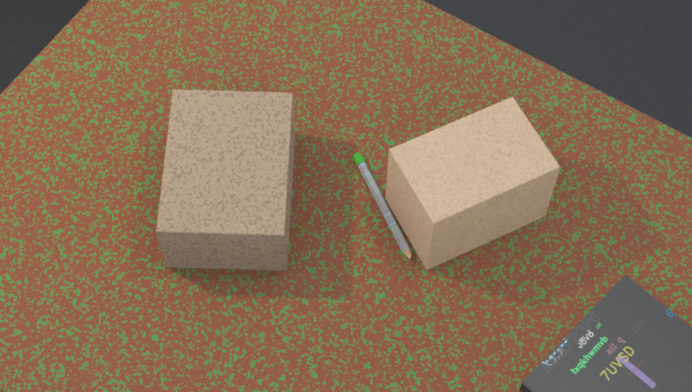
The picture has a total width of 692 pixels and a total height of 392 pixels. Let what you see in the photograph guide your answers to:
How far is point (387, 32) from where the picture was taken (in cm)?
133.6

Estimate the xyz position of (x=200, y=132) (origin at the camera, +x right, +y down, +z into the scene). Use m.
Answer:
(-0.139, -0.060, 1.185)

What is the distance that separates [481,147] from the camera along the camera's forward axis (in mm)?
1153

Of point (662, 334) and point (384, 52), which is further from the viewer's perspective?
point (384, 52)

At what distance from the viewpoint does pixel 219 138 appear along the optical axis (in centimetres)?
118.2

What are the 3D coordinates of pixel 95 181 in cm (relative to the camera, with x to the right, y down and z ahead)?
(-25.0, -1.4, 124.4)

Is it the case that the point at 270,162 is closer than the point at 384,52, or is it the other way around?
the point at 270,162

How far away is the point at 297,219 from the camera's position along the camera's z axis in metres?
1.224

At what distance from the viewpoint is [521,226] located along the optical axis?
4.000 ft

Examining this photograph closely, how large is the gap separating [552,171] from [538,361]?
17.6 cm

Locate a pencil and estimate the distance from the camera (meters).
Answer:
(383, 205), 1.223 meters

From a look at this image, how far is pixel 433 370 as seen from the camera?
1.148m

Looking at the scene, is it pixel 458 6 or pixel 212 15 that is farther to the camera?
pixel 458 6

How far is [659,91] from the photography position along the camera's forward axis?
217.2 centimetres

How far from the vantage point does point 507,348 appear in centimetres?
115.9

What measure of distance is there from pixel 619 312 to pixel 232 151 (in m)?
0.392

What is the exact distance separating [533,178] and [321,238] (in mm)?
218

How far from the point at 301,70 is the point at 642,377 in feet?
1.544
